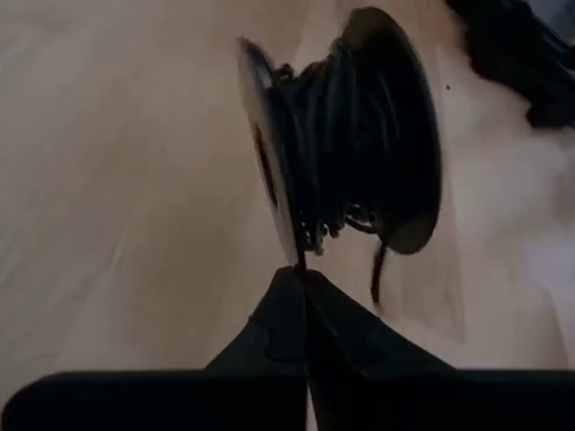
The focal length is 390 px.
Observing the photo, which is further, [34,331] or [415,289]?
[415,289]

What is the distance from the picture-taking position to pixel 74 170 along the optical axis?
0.136 m

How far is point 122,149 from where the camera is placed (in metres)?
0.150

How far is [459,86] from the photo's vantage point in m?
0.353

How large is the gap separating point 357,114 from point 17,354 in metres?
0.114

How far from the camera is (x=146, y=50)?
181 mm

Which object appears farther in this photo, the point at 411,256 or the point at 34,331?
the point at 411,256

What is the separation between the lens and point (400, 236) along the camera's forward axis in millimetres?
108

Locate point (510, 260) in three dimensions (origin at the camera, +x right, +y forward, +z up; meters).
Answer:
(0.146, 0.261, -0.030)

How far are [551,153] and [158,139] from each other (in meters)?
0.389

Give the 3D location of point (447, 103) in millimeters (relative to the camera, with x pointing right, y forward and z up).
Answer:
(130, 325, 92)

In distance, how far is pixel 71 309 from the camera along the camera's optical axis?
0.114m

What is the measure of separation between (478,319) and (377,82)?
0.539 feet

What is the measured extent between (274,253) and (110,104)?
92 millimetres

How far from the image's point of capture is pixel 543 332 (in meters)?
0.241

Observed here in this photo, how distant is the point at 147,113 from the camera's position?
16.4 cm

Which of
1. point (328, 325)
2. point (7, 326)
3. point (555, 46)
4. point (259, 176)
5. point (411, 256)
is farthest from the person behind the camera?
point (555, 46)
